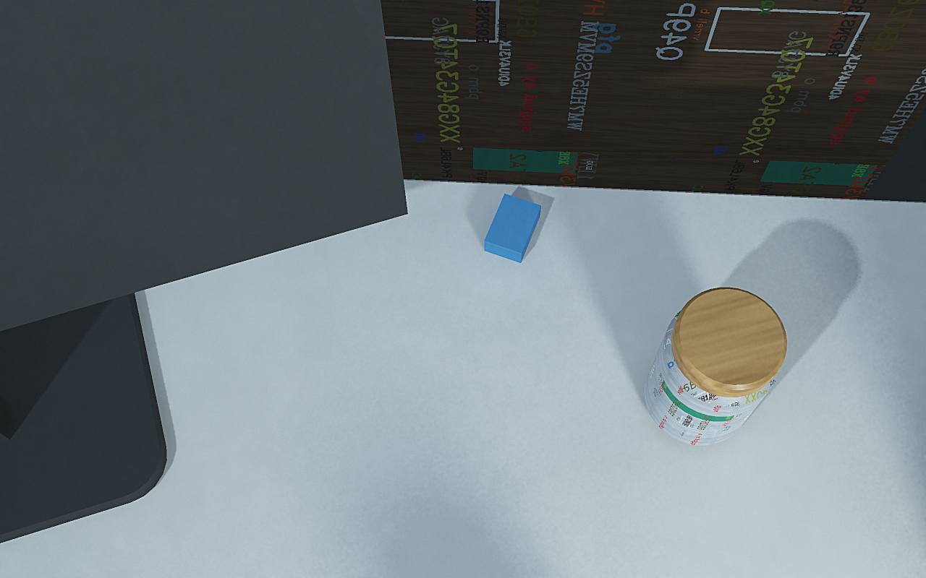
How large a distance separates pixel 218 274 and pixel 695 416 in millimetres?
301

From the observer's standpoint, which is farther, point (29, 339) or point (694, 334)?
point (29, 339)

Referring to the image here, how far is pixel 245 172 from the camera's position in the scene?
472 mm

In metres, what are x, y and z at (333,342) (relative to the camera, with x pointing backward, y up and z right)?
(-0.618, -0.032, -0.078)

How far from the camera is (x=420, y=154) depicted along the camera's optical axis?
3.999 ft

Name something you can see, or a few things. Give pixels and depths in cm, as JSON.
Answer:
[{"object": "jar", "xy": [715, 365], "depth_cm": 50.6}]

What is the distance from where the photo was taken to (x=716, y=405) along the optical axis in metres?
0.519

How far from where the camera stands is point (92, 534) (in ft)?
1.877

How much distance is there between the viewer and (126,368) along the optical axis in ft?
1.976

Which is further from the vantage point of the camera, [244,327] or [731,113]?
[731,113]

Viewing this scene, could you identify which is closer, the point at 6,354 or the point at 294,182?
the point at 294,182

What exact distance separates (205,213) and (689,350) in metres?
0.246

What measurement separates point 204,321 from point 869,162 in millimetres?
848

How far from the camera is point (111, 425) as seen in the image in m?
0.588

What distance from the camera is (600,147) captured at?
118.0 cm

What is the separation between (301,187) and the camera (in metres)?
0.498

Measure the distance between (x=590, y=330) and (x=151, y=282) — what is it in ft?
0.836

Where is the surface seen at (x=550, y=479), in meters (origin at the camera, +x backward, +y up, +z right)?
(-0.582, -0.108, 0.050)
